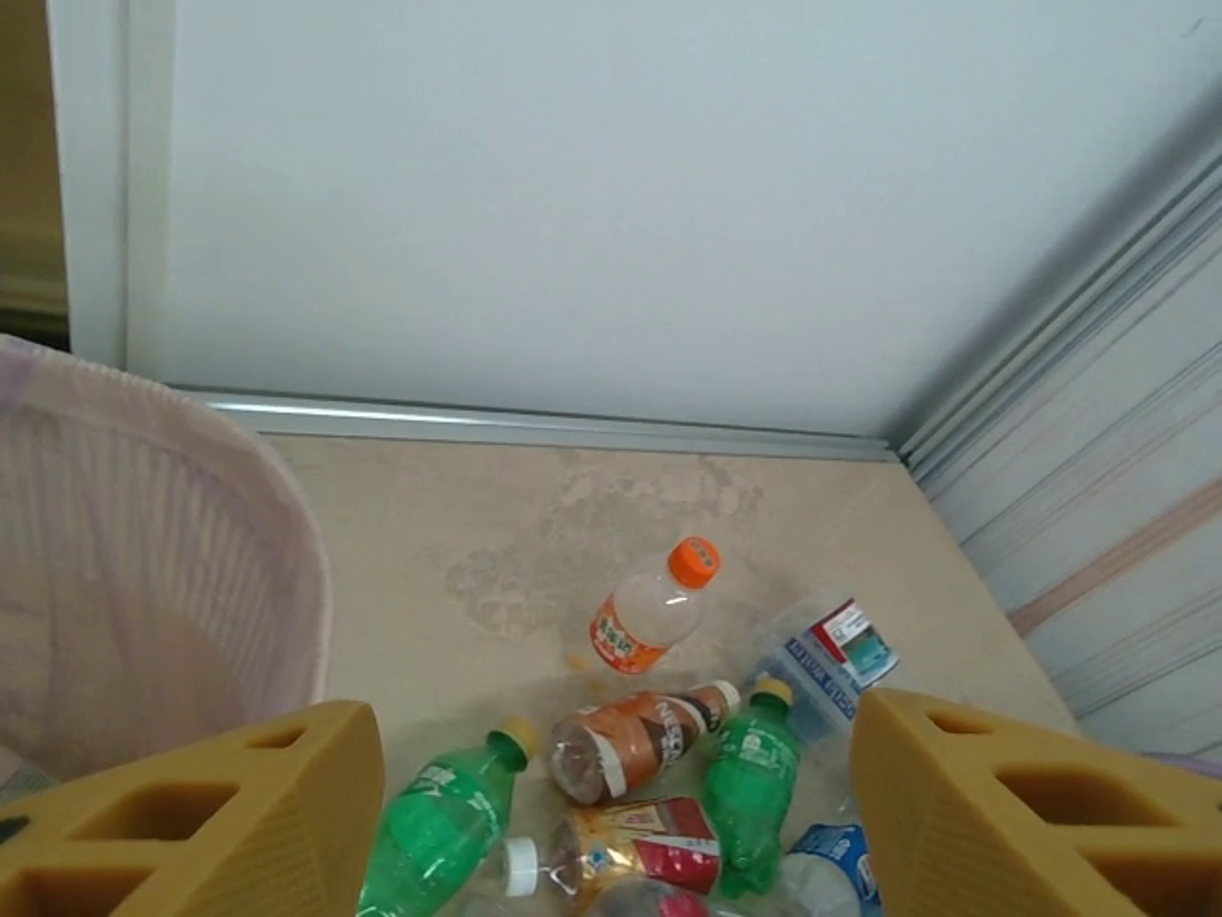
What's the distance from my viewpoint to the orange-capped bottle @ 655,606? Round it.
50 centimetres
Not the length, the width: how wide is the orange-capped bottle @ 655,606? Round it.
6 centimetres
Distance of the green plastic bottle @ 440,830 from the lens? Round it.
40 centimetres
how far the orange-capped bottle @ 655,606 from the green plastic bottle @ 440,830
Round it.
19 centimetres
